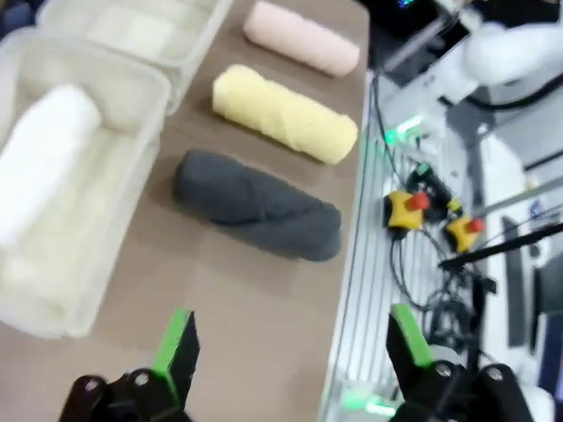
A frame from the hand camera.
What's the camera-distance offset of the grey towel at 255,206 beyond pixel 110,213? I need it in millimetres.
130 mm
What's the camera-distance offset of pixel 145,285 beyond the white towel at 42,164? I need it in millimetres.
88 mm
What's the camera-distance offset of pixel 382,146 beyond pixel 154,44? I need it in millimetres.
373 mm
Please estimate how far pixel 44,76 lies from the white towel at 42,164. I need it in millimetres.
126 mm
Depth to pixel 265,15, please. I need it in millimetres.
523 mm
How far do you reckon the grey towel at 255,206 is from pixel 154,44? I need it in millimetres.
329 mm
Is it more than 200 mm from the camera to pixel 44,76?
yes
